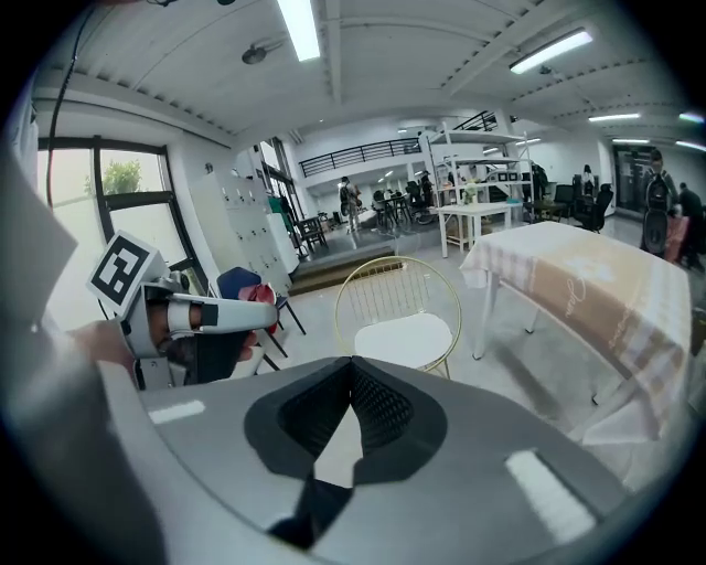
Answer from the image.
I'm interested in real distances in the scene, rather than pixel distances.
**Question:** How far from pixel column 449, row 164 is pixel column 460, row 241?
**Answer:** I get 47.8 in.

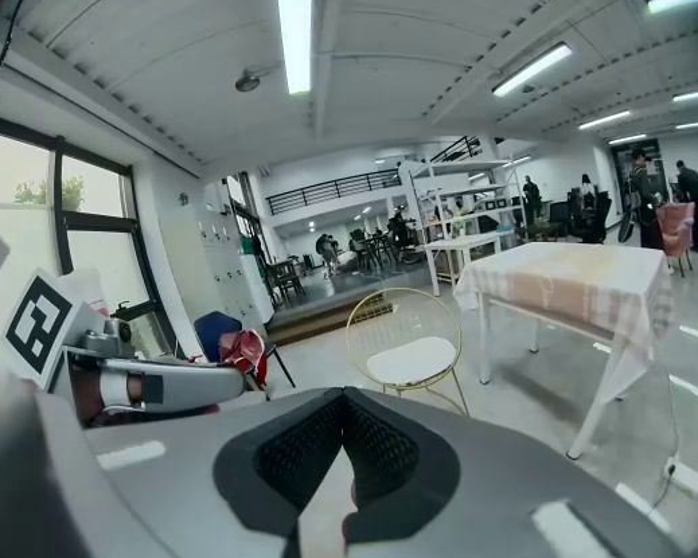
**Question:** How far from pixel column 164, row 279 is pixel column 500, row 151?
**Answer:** I get 252.5 in.

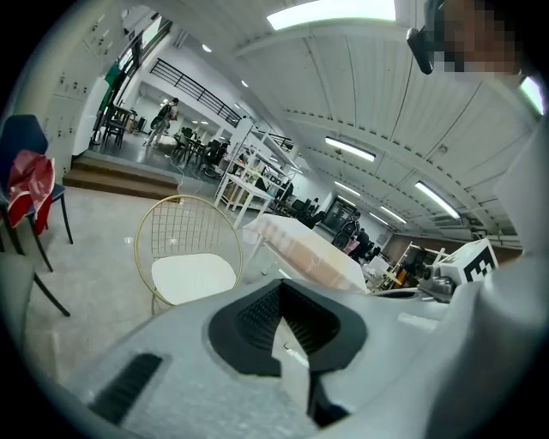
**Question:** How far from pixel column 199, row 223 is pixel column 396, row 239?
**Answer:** I get 241.8 in.

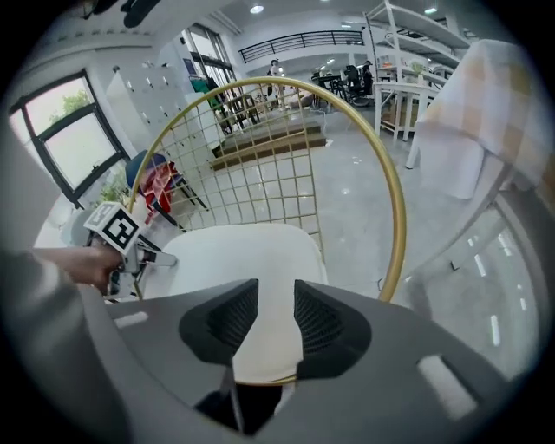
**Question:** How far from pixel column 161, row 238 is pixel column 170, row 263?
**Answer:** I get 53.0 in.

